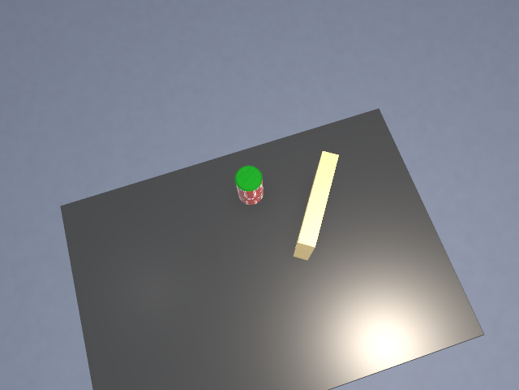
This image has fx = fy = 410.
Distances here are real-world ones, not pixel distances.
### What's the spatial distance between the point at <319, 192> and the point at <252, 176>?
6.7 in

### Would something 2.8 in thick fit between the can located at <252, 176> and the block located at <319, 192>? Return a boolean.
True

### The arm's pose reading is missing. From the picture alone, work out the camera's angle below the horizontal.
72 deg

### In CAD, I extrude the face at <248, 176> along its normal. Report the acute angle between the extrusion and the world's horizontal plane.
90 deg

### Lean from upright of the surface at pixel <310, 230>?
90 deg

